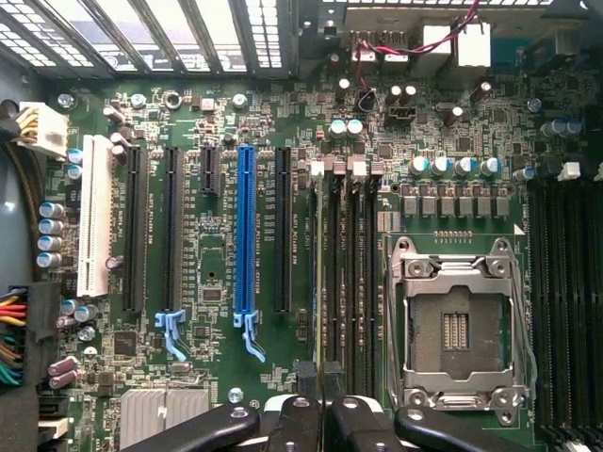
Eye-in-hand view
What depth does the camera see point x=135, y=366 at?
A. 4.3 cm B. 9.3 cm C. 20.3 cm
C
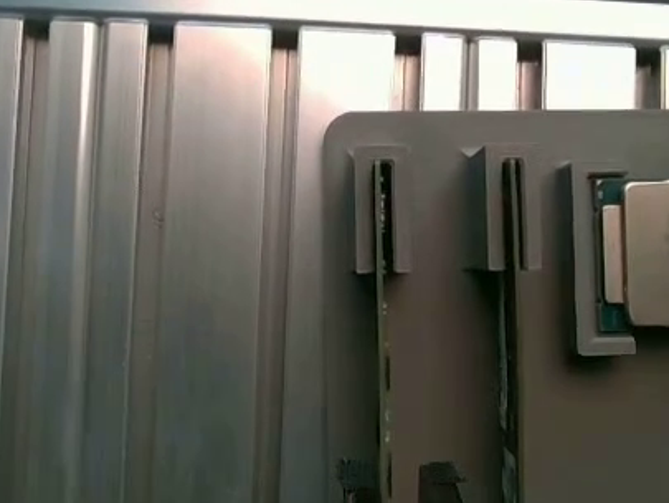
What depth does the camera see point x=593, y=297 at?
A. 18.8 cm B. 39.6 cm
A
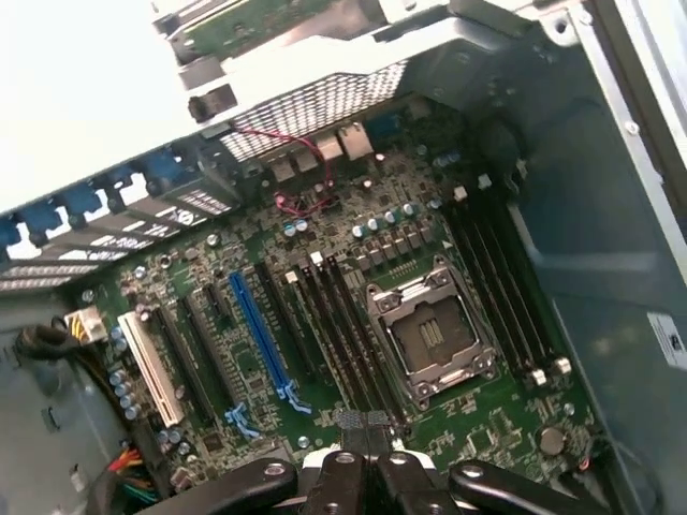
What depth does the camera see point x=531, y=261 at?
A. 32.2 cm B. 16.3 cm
A
